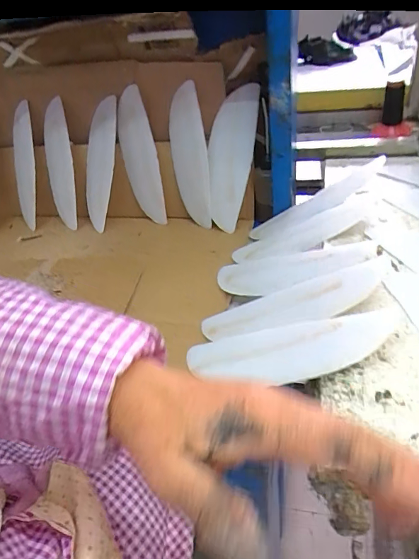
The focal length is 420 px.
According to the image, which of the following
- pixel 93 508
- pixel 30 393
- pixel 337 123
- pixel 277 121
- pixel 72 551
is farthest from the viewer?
pixel 337 123

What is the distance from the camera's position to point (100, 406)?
21.6cm

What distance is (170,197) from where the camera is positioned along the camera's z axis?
2.402 ft

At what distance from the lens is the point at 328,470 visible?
29.7 cm

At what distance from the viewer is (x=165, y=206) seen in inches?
28.73

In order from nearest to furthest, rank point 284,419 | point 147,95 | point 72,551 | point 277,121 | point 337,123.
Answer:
1. point 284,419
2. point 72,551
3. point 277,121
4. point 147,95
5. point 337,123

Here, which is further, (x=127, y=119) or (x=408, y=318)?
(x=127, y=119)

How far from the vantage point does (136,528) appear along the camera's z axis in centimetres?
40.8

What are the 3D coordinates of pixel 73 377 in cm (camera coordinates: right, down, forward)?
(-7.2, 5.2, 22.1)

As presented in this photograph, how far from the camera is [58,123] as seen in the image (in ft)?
2.427

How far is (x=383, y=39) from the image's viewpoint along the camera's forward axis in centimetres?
113.0

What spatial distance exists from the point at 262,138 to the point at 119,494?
564mm

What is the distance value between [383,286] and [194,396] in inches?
11.16

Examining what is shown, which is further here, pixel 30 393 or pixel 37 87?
pixel 37 87

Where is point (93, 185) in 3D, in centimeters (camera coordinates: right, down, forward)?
(-21.6, -17.7, 78.1)

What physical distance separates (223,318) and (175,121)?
1.301 ft

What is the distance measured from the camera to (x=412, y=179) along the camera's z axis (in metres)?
0.588

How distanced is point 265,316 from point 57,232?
18.21 inches

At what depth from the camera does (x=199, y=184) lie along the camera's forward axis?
791mm

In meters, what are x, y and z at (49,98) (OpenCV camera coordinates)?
(-0.274, -0.309, 0.712)

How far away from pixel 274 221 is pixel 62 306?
1.498 ft

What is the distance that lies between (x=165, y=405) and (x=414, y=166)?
1.932 feet

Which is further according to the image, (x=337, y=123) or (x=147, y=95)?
(x=337, y=123)
